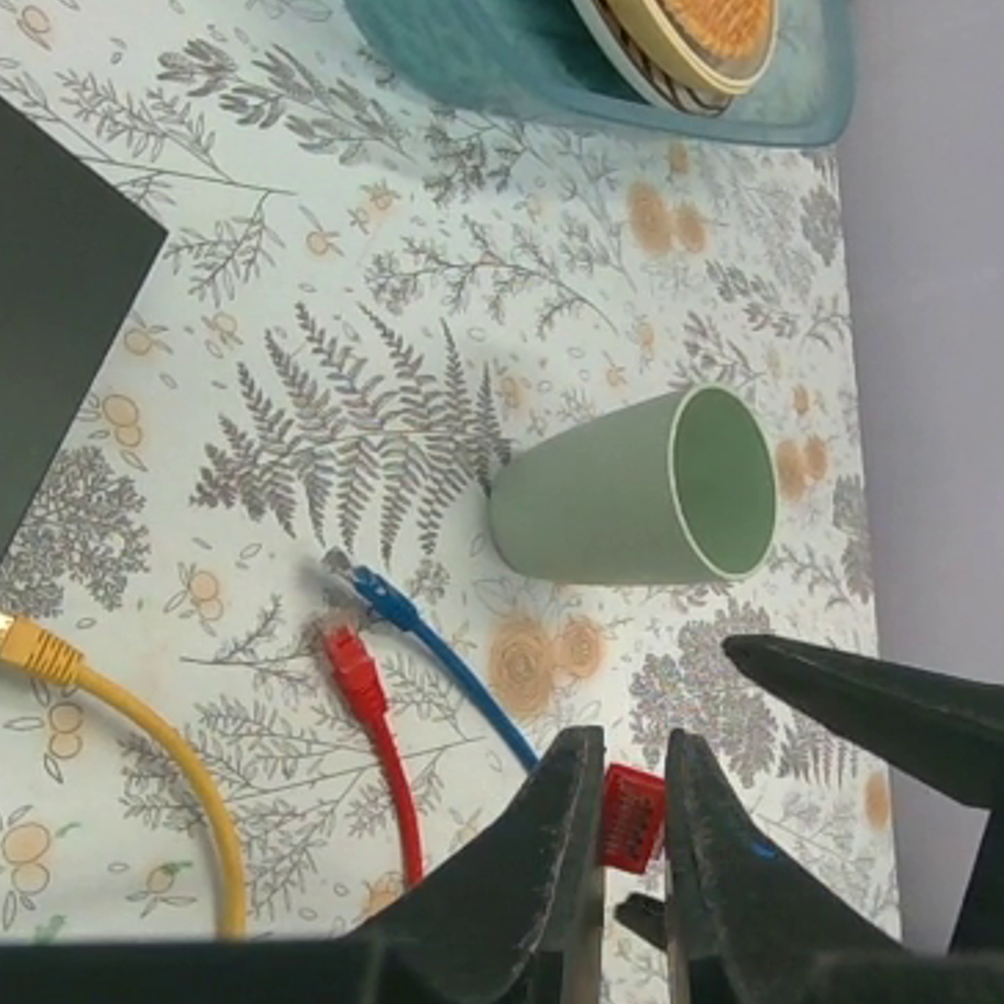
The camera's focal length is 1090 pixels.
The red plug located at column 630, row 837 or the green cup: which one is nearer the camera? red plug
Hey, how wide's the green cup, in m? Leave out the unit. 0.069
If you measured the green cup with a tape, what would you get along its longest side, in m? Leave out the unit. 0.116
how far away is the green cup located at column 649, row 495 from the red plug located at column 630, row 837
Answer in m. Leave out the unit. 0.253
